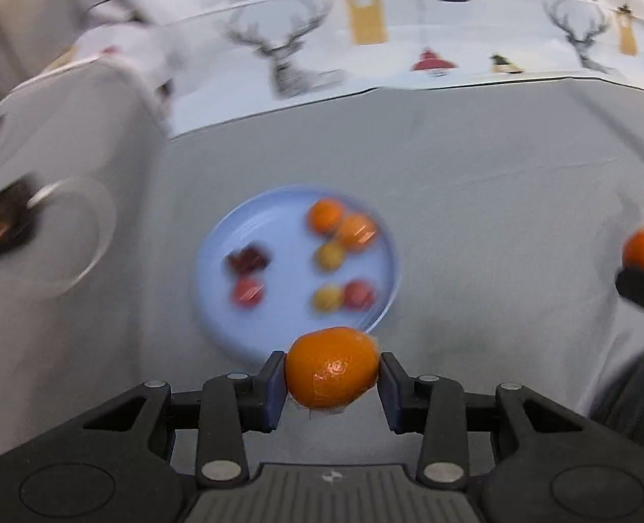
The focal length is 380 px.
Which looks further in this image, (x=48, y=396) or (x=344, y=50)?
(x=344, y=50)

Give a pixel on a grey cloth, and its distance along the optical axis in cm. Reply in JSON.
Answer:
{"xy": [498, 214], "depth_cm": 40.4}

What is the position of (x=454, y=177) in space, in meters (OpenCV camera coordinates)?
(0.163, -0.105, 0.440)

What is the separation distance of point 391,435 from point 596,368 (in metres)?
0.215

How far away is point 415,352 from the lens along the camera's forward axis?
33.0 cm

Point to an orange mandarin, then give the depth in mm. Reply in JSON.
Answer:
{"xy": [332, 368], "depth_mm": 124}

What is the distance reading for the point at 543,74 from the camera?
543 millimetres

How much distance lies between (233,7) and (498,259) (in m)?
0.559

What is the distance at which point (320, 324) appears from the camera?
350 mm

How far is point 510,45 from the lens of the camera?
22.66 inches

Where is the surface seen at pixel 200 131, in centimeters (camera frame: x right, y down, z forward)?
(-18.8, -20.0, 53.8)

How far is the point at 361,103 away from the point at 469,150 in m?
0.179

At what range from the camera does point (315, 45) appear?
0.572 m

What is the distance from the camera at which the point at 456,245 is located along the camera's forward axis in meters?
0.387

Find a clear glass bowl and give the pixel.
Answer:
(76, 234)

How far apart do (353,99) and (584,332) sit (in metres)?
0.449

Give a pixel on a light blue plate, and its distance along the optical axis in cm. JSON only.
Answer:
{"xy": [214, 276], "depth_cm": 37.5}

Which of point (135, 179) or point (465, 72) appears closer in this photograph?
point (135, 179)

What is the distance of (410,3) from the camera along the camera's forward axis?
0.539m

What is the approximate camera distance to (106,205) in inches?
13.46

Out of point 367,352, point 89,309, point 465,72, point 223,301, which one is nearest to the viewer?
point 367,352
